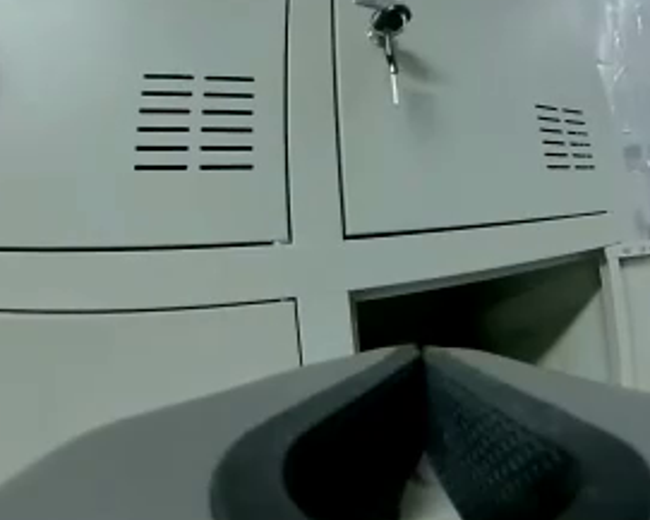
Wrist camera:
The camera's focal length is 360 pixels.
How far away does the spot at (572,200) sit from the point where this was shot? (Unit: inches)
10.0 inches
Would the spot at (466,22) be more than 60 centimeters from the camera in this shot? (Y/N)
N
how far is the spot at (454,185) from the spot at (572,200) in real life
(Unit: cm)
12.0 centimeters
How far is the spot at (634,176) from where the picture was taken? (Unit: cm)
37.9 centimeters
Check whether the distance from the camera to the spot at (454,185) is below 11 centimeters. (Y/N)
N
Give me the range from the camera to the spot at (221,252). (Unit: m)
0.202 meters
